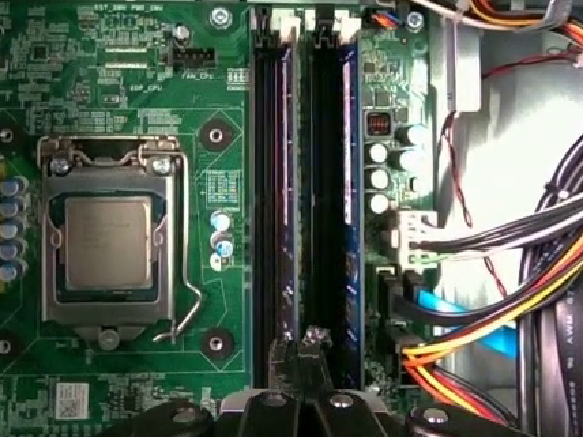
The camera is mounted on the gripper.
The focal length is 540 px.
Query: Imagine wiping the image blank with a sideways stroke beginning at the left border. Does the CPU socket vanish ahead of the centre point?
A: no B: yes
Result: B
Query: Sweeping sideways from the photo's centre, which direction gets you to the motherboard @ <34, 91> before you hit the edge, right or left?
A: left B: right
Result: A
